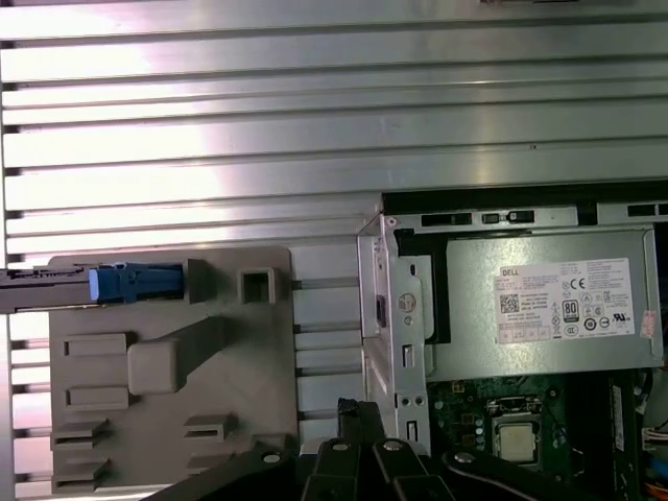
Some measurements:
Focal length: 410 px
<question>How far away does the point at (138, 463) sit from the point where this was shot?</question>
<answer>36.4 centimeters</answer>
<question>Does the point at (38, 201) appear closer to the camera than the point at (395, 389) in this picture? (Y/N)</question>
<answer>N</answer>
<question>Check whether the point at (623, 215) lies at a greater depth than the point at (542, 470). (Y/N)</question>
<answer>N</answer>
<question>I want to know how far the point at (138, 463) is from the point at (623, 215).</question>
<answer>41.5 centimeters</answer>
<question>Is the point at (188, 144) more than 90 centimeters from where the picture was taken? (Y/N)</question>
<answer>N</answer>
